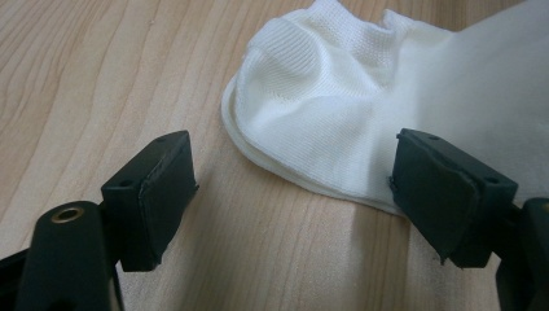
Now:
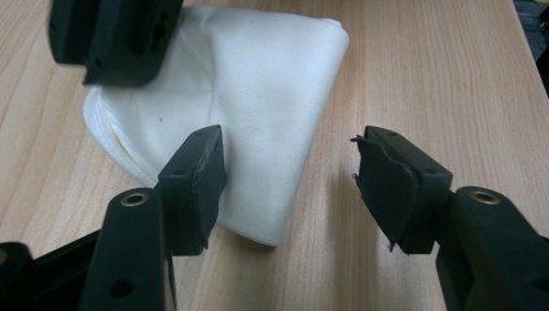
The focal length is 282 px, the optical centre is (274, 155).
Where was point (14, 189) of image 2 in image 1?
[112, 132]
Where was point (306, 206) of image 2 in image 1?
hidden
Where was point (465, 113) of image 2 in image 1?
out of view
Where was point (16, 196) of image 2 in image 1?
[114, 138]
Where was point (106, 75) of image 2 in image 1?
moved
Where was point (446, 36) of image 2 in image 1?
out of view
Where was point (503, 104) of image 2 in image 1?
out of view
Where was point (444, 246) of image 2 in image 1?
on the gripper
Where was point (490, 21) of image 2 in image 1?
out of view
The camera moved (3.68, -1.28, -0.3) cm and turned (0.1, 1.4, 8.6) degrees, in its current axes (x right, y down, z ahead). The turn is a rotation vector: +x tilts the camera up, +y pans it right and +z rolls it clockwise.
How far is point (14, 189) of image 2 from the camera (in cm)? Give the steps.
Match in image 1: (112, 132)
Lens distortion: small
Without the rotation = (112, 132) rotated by (-0.1, -1.4, -8.6) degrees = (101, 158)
Shift in x = 101 − 14 = 87 px
Pixels from centre = 101 − 274 = -173 px
Depth = (focal length × move right − pixels from centre × move ahead) ÷ shift = (282 × 3.68 − (-173) × (-0.3)) ÷ 87 = (1037.76 − 51.9) ÷ 87 = 985.86 ÷ 87 = 11.3 cm
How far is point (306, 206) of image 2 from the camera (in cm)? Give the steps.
Match in image 1: hidden, so can't triangulate
Depth by eye ≈ 10.7 cm
